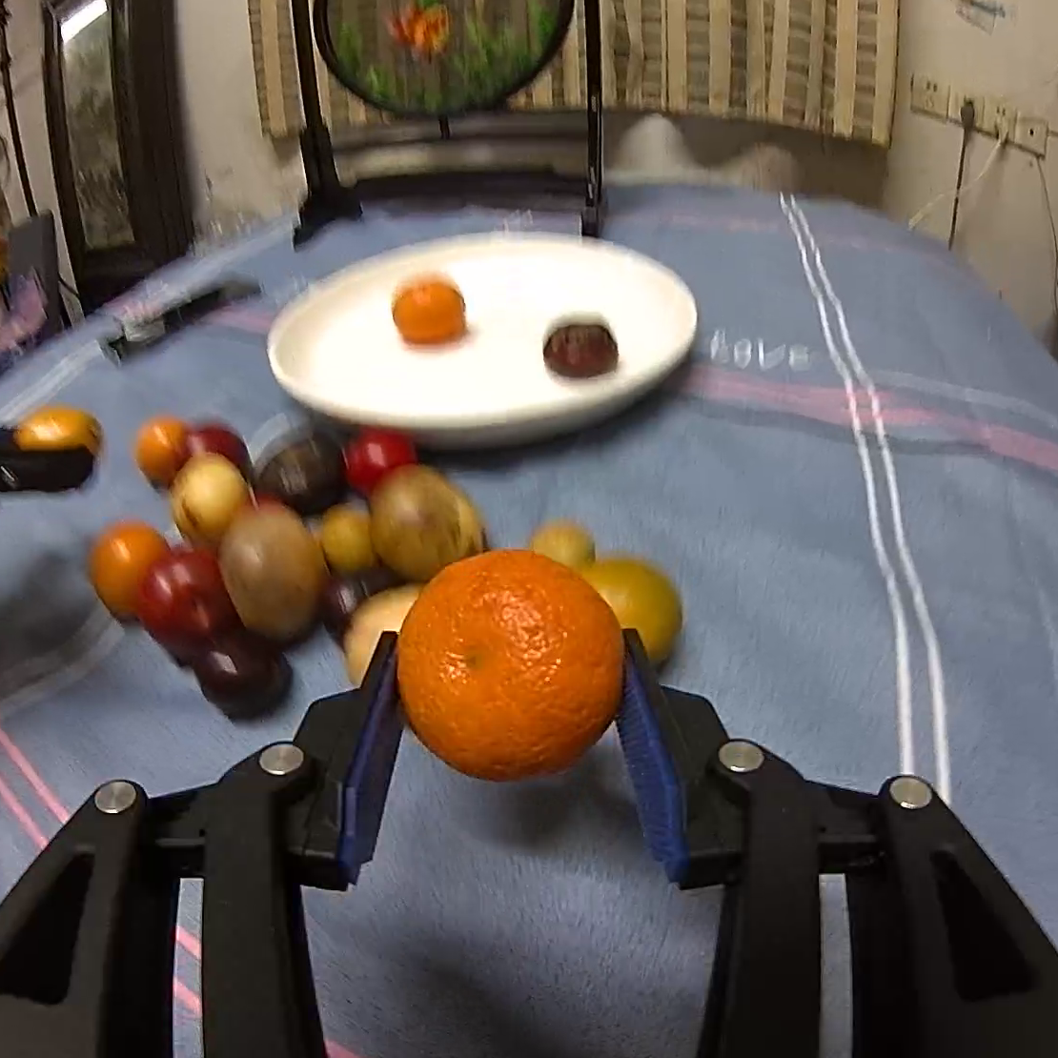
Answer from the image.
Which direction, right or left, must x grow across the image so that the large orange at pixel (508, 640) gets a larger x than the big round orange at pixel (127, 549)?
Right
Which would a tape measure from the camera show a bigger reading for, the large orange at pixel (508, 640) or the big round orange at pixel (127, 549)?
The big round orange
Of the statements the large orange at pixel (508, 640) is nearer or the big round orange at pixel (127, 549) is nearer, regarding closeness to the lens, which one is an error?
The big round orange is nearer
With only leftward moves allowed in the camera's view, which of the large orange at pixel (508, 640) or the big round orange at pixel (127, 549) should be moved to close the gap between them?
The large orange
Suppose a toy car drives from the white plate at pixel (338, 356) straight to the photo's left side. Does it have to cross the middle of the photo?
No
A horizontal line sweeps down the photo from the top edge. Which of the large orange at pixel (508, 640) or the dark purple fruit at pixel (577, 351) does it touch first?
The dark purple fruit
